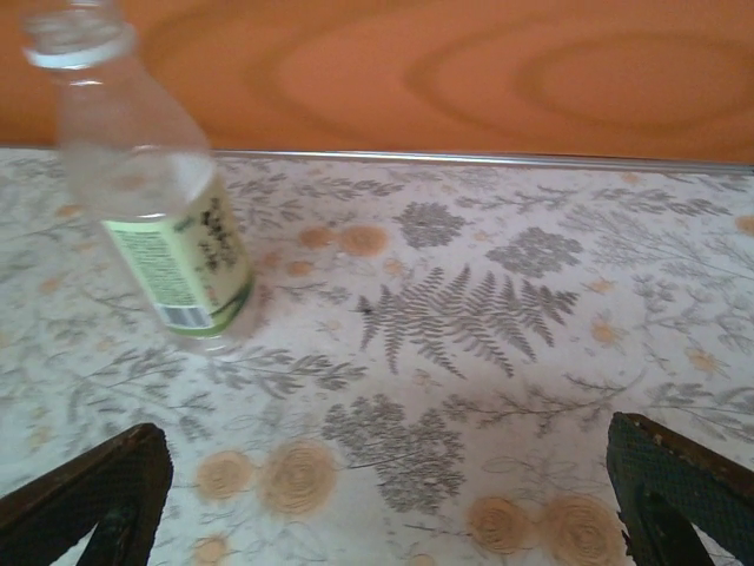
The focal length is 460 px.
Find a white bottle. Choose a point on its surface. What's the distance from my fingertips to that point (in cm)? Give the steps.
Where the fingertips would meet: at (388, 441), depth ≈ 9.6 cm
White bottle: at (145, 179), depth ≈ 21.0 cm
Ahead = object depth - fingertip depth = 21.0 - 9.6 = 11.4 cm
Right of the fingertips ≈ -11.0 cm
Down from the fingertips ≈ -8.2 cm
Distance = √(ahead² + right² + down²) = √(11.4² + (-11.0)² + (-8.2)²) = 17.8 cm
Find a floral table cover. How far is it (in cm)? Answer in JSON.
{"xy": [462, 318], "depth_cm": 31.5}
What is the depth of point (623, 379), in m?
0.276
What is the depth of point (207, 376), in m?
0.293
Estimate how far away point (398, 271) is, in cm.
35.1
